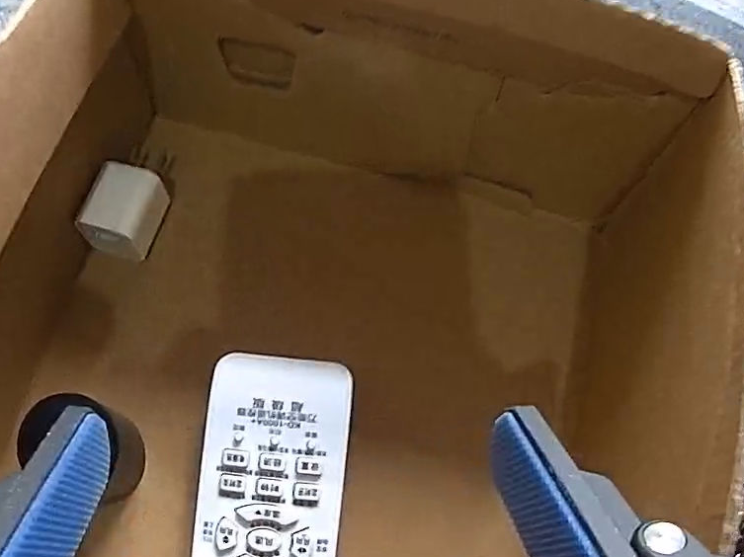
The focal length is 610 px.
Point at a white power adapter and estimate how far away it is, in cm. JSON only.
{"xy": [125, 206], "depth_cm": 22.8}
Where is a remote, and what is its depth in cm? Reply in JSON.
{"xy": [268, 501], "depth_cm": 18.6}
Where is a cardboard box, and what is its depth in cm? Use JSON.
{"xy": [471, 185], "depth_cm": 24.7}
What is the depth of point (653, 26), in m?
0.149
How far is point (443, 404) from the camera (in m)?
0.219
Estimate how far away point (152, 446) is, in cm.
21.5
